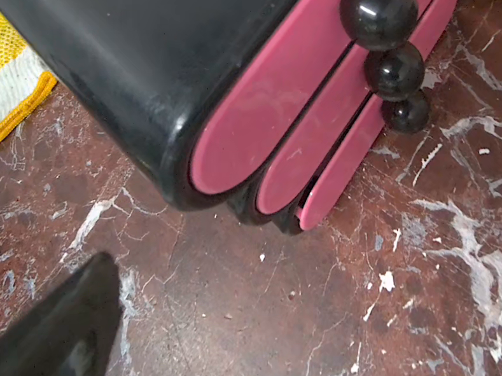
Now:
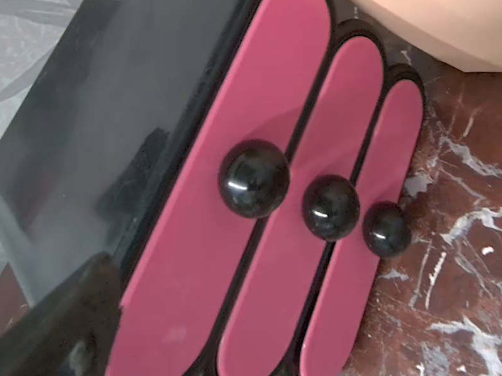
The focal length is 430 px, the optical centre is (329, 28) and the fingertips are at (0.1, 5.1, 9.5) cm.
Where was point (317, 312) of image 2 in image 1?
[333, 163]
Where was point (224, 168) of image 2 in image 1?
out of view
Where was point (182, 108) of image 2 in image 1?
out of view
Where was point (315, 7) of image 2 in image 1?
out of view
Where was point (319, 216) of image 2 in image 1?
[387, 73]
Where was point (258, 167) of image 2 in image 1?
out of view
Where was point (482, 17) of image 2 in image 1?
out of view
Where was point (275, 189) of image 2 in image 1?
[403, 26]
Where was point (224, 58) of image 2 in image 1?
out of view
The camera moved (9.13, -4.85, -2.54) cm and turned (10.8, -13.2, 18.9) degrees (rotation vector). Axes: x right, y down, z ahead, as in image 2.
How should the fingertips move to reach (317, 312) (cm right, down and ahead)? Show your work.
Same point in image 1: (333, 163)
Lens distortion: small
Without the rotation = (333, 163) rotated by (-10.8, 13.2, -18.9) degrees = (502, 238)
Disparity in x = 502 - 317 = 185 px
Pixels from centre = 502 - 329 = 173 px
Depth = (focal length * move right - pixels from centre * move ahead) / disparity = (430 * 9.13 - 173 * (-2.54)) / 185 = (3925.9 - (-439.42)) / 185 = 4365.32 / 185 = 23.6 cm
Right of the camera ≈ -0.6 cm
Down from the camera ≈ 14.6 cm
Offset = (right, down, depth) - fingertips = (-0.6, 14.6, 23.6) - (0.1, 5.1, 9.5) = (-0.7, 9.5, 14.1) cm
Would closing now pinch that exact spot? no
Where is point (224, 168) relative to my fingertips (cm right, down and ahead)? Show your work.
Same point in image 1: out of view, so can't triangulate
Depth ≈ 18.6 cm
Right of the camera ≈ -4.5 cm
Down from the camera ≈ 5.6 cm
Offset = (right, down, depth) - fingertips = (-4.5, 5.6, 18.6) - (0.1, 5.1, 9.5) = (-4.6, 0.5, 9.1) cm
Would closing now pinch that exact spot? no
